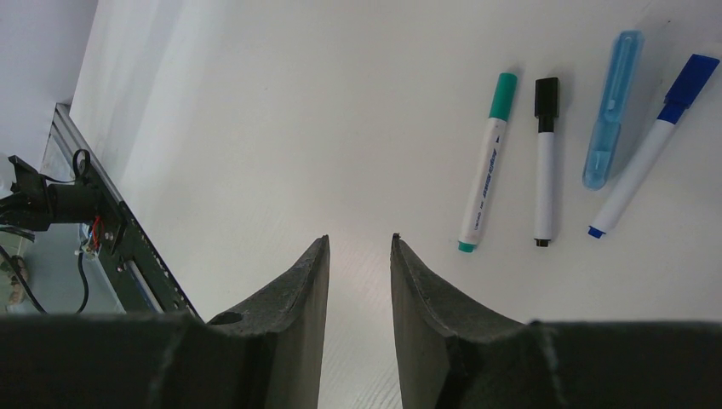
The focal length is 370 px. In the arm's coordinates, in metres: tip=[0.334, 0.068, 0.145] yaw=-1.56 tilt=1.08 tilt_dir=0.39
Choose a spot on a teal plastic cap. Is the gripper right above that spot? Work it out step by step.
Teal plastic cap: at (467, 247)
Spot straight below the gripper: (463, 239)
Gap right in the image ~ 0.002 m
Gap up in the image ~ -0.006 m
Image right, in the arm's axes = (cos(yaw), sin(yaw)) = (cos(-1.56), sin(-1.56)) = (0.011, -1.000)
Image up, in the arm's axes = (-sin(yaw), cos(yaw)) = (1.000, 0.011)
Move = gap right * image right + gap up * image up = 0.002 * (0.011, -1.000) + (-0.006) * (1.000, 0.011) = (-0.006, -0.002) m
New position = tip + move = (0.334, 0.068) + (-0.006, -0.002) = (0.328, 0.066) m
Distance to move = sqrt((-0.006)**2 + (-0.002)**2) = 0.006 m
Lined up (within 0.02 m)? 0.006 < 0.02, so yes
